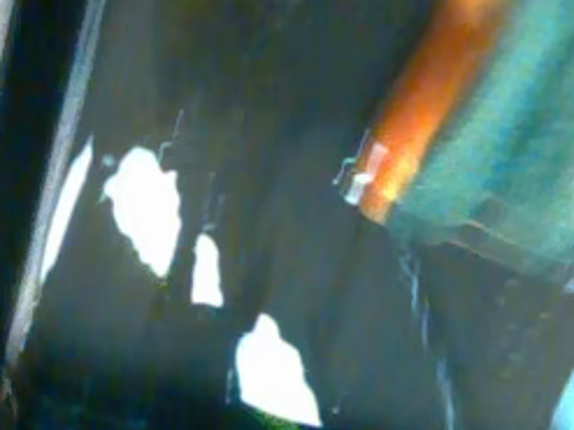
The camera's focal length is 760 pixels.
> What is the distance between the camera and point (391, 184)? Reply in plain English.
Depth: 17.5 cm.
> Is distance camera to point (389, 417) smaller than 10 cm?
no
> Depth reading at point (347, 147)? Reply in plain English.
I'd say 19.1 cm.
